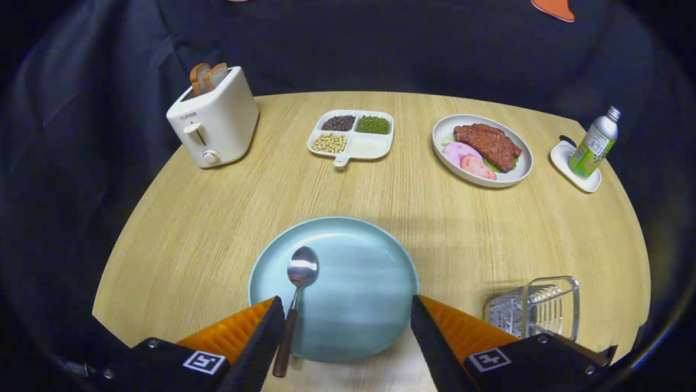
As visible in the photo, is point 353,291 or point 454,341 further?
point 353,291

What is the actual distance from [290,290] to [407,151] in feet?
1.100

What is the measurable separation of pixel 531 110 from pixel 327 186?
24.78 inches

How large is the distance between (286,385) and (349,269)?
0.627ft

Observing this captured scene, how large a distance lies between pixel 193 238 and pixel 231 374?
35.6 cm

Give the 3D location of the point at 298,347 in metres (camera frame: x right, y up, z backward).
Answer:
(-0.056, -0.195, -0.231)

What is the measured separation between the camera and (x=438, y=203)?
36.4 cm

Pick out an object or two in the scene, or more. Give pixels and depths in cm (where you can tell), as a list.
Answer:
- spoon [297,305]: 26.3 cm
- light blue plate [372,283]: 28.4 cm
- wire cutlery holder [537,308]
- white toaster [213,118]: 36.9 cm
- bottle [595,143]

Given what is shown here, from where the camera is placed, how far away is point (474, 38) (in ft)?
1.549

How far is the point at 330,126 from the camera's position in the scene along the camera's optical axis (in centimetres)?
50.0

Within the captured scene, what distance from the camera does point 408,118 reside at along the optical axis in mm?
529

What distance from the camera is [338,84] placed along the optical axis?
2.254 feet

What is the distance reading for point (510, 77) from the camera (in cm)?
53.3

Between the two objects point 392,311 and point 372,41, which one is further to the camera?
point 372,41

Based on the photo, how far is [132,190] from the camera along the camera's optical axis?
2.293ft

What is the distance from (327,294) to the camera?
279mm

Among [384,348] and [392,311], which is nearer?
[384,348]

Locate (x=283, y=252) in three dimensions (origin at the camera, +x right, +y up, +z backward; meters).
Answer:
(-0.085, -0.085, -0.313)
